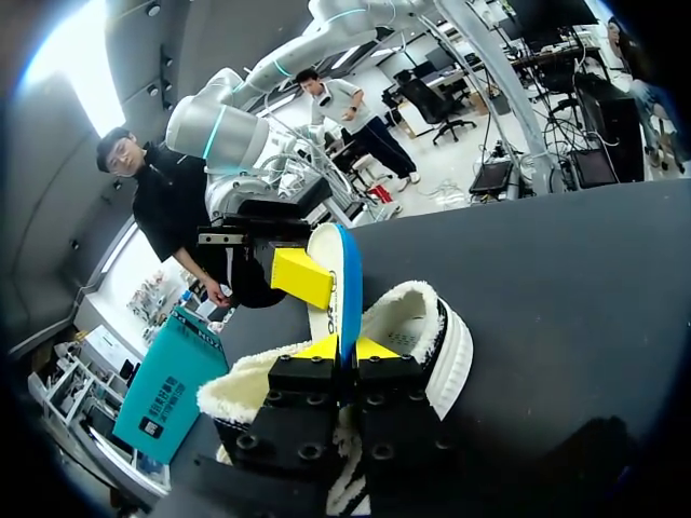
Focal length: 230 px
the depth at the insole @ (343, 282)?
From the lens, the insole @ (343, 282) is about 116 mm away.
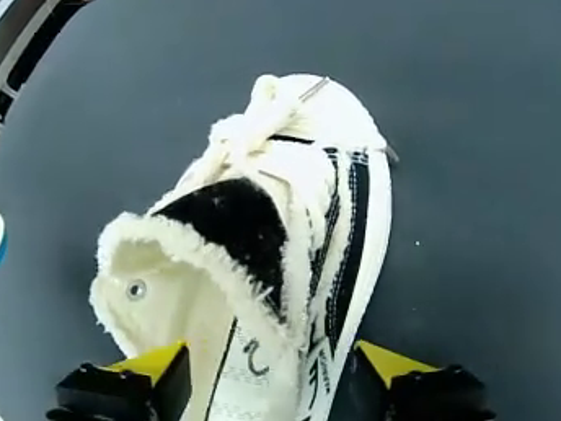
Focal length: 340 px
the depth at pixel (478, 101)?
From the lens, pixel (478, 101) is about 203 mm away.
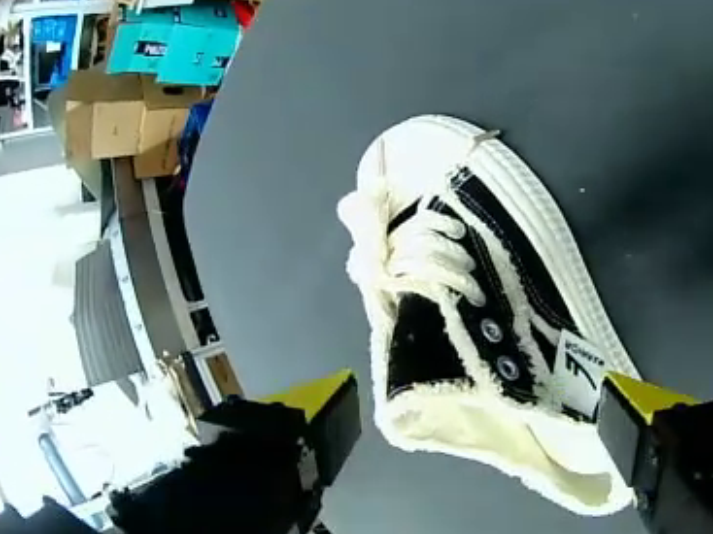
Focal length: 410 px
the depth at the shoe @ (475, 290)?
From the lens, the shoe @ (475, 290) is about 169 mm away.
